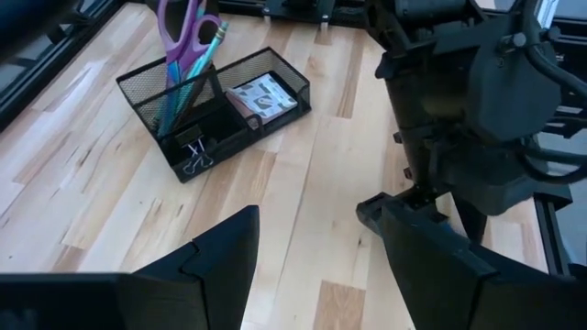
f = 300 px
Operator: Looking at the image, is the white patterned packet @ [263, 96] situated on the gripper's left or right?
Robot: left
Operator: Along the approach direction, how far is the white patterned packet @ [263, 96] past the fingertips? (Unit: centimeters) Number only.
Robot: 34.4
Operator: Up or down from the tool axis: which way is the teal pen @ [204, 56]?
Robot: up
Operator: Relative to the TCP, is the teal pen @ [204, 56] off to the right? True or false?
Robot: False.
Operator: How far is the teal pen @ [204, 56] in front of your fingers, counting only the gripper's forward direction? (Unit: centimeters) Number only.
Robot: 26.2
